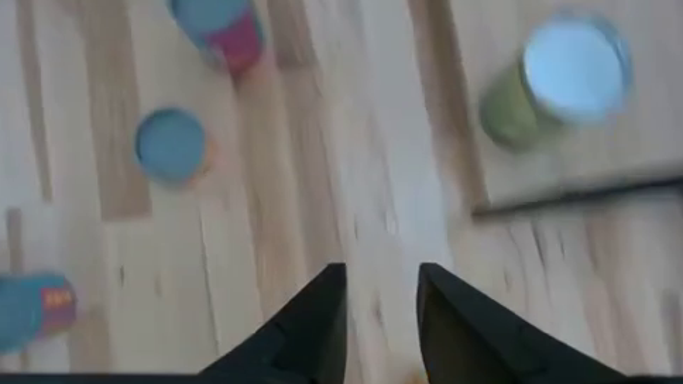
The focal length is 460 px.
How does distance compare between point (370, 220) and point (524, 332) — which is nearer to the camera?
point (524, 332)

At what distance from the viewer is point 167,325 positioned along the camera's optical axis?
40.6 centimetres

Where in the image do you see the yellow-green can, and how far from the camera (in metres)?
(558,76), 0.279 metres

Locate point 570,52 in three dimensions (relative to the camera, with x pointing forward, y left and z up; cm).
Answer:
(27.9, -14.0, 8.5)

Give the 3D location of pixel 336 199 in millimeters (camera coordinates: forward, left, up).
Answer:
(420, 4, -7)

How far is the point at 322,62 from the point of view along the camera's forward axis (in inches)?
17.12

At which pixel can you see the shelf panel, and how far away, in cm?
(617, 147), 37.7 cm

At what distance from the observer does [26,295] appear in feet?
1.165

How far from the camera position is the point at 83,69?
43.5 cm

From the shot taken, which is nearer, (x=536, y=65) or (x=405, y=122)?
(x=536, y=65)

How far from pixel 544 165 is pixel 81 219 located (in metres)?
0.411

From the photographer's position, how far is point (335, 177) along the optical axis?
422mm

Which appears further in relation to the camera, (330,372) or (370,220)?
(370,220)

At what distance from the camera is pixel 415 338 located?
1.328 feet

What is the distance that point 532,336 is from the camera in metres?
0.068

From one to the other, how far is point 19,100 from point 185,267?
0.226 meters

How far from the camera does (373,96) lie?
0.431 meters

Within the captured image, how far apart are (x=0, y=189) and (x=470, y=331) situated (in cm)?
48.6

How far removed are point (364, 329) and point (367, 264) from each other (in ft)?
0.190
